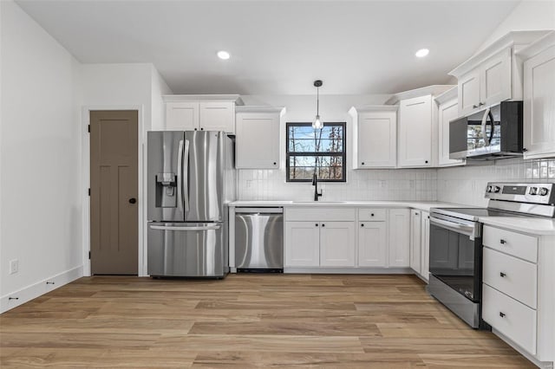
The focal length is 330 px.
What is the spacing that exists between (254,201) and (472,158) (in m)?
2.68

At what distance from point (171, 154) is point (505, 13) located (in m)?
3.81

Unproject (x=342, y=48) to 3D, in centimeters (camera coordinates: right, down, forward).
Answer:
(74, -157, 378)

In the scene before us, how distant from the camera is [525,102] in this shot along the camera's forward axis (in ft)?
8.51

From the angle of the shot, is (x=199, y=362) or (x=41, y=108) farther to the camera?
(x=41, y=108)

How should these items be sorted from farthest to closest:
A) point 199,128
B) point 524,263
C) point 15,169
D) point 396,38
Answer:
1. point 199,128
2. point 396,38
3. point 15,169
4. point 524,263

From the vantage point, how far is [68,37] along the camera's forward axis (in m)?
3.59

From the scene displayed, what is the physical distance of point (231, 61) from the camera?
4051mm

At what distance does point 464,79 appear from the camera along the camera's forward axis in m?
3.29

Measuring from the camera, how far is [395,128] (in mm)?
4352

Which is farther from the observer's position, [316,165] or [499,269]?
[316,165]

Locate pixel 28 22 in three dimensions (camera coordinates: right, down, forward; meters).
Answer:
(-2.43, -1.58, 3.21)

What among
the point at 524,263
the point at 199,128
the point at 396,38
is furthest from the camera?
the point at 199,128

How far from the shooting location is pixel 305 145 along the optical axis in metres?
4.85

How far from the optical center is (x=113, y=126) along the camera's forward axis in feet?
13.3

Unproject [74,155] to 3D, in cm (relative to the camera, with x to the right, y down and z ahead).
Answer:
(-241, -34, 390)

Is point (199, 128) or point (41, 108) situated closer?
point (41, 108)

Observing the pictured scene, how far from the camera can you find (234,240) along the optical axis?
4.12 meters

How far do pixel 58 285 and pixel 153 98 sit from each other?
2.39m

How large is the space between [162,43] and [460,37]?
331 cm

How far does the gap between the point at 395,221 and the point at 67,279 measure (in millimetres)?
3915

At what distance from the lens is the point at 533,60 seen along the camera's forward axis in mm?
2525

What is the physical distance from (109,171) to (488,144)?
4063 mm
